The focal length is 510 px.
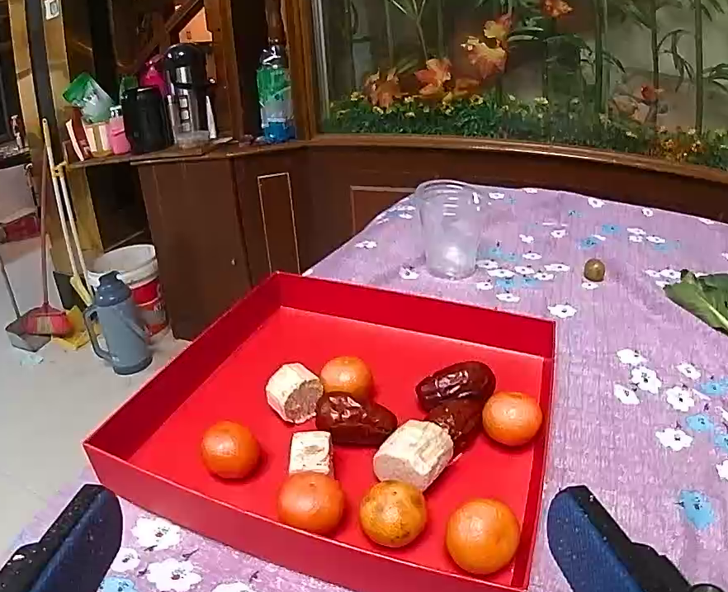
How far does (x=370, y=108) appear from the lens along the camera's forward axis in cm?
151.3

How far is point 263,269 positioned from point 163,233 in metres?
0.410

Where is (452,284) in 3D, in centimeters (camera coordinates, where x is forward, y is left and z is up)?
(50.8, -9.0, 1.2)

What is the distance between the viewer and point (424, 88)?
1418 millimetres

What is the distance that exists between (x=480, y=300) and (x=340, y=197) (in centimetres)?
119.5

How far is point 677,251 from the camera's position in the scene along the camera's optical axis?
58.4 centimetres

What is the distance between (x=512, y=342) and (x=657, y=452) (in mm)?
143

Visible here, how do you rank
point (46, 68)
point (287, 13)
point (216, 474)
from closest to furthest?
point (216, 474)
point (287, 13)
point (46, 68)

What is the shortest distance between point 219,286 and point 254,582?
1.603 meters

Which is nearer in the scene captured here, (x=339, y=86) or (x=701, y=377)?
(x=701, y=377)

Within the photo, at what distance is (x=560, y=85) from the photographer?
1.309m

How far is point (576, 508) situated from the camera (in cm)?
9.2

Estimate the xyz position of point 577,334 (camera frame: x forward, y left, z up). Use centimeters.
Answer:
(40.7, -18.3, -3.0)

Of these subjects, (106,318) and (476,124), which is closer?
(476,124)

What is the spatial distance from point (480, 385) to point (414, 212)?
0.418 meters

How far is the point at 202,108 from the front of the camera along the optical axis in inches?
68.41

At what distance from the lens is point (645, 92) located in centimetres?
122.2

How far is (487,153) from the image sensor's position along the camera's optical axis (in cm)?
138.4

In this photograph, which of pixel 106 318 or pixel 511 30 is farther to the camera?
pixel 106 318

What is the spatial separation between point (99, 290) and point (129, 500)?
158.2 centimetres

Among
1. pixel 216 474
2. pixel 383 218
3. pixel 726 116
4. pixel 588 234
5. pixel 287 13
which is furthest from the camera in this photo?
pixel 287 13

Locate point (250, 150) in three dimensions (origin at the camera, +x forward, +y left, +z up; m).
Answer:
(1.513, 0.348, 0.457)

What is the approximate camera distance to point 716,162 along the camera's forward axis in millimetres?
1178
